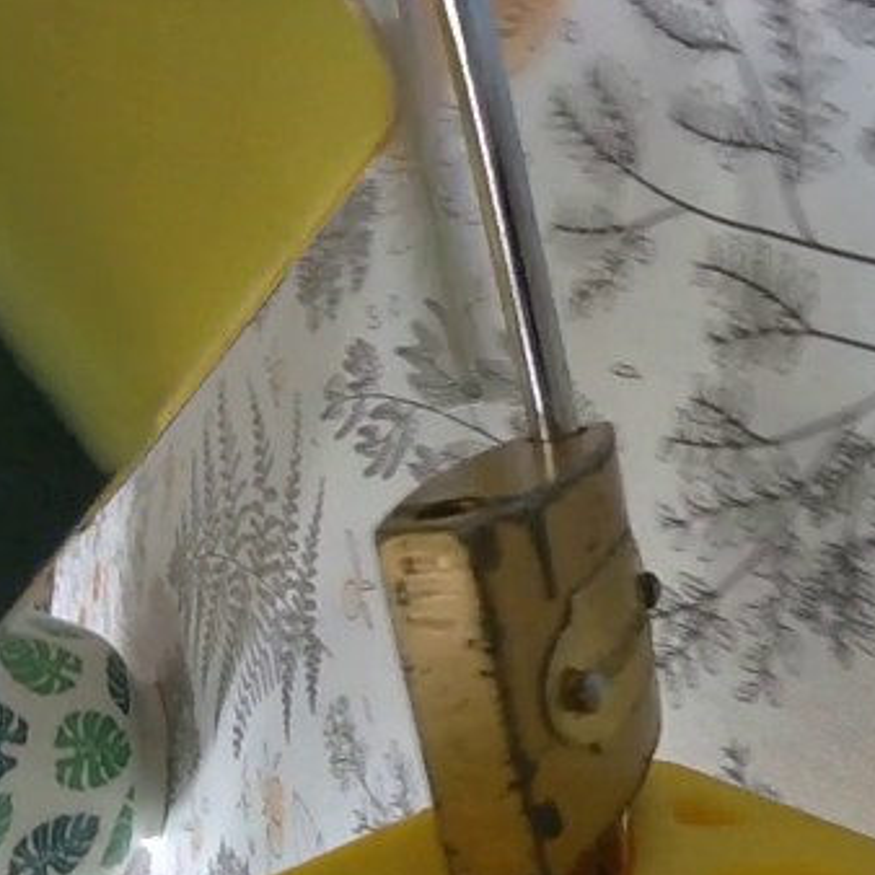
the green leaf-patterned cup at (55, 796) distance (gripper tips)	25.5 cm
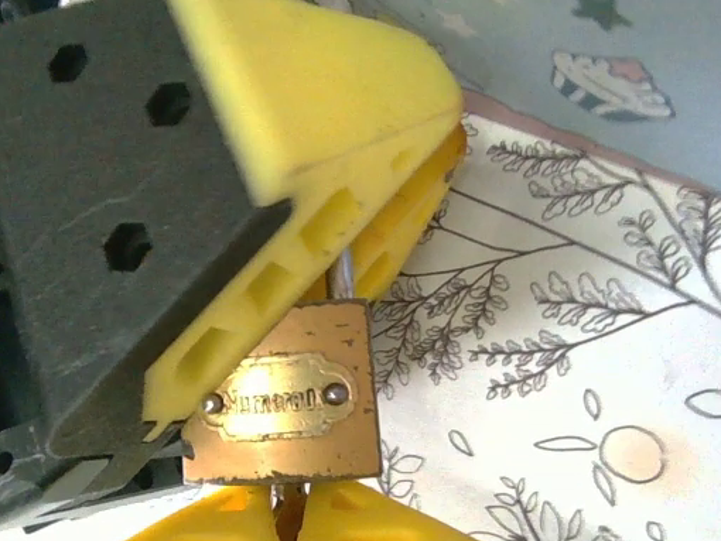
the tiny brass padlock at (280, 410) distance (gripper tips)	2.3 cm
